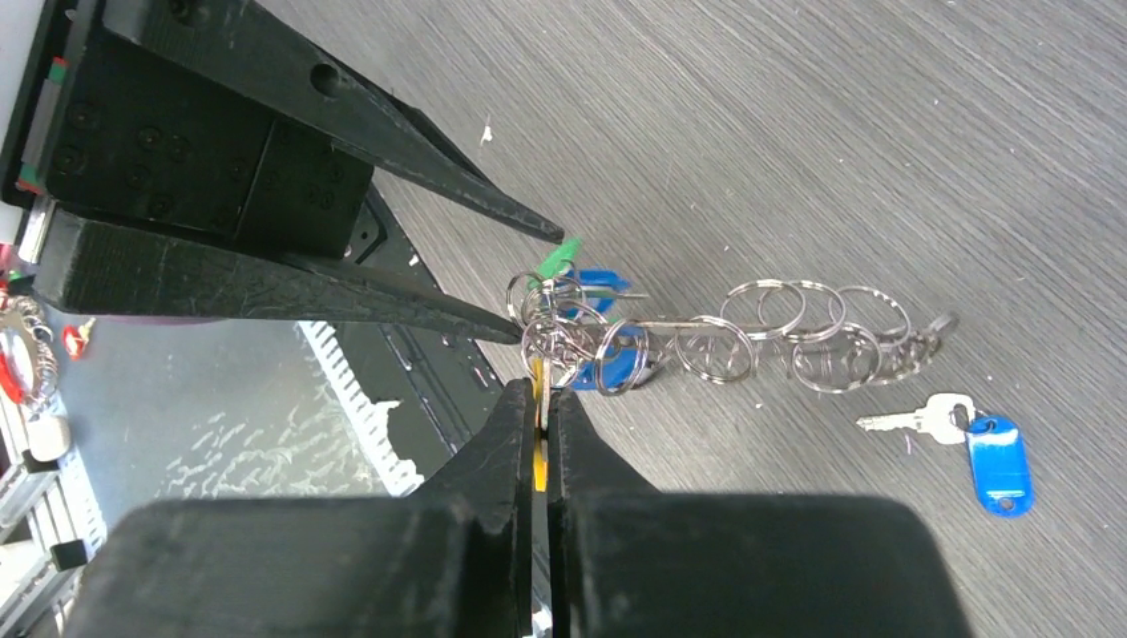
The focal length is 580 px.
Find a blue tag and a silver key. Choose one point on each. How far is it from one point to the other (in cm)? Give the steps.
Blue tag: at (996, 445), depth ≈ 27.9 cm
Silver key: at (933, 419), depth ≈ 29.3 cm
Offset across the image ≈ 2.4 cm
Depth offset = 29.3 - 27.9 = 1.4 cm
Distance = sqrt(offset across the image^2 + depth offset^2) = sqrt(2.4^2 + 1.4^2) = 2.8 cm
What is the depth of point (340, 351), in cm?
46.7
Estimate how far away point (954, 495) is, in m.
0.287
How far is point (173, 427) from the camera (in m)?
0.552
